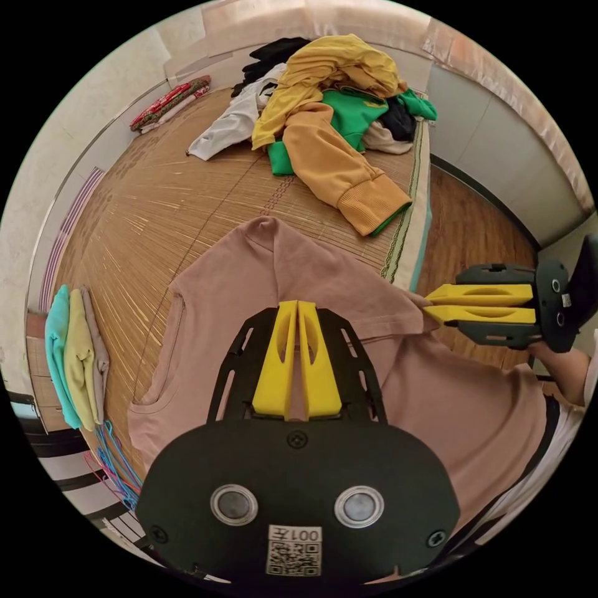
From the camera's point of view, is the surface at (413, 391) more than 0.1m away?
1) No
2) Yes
2)

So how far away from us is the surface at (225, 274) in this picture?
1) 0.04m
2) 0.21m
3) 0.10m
2)

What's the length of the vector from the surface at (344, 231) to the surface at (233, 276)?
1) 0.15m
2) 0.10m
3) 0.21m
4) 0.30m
1)

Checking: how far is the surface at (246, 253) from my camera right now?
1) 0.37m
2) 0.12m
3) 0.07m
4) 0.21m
4)

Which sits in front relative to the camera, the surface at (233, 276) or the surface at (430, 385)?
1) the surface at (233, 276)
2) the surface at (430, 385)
2)

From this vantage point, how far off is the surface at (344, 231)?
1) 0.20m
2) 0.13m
1)

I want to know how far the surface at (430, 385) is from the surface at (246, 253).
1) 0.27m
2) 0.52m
1)

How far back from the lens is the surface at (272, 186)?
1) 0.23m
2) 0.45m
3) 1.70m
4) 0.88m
1)

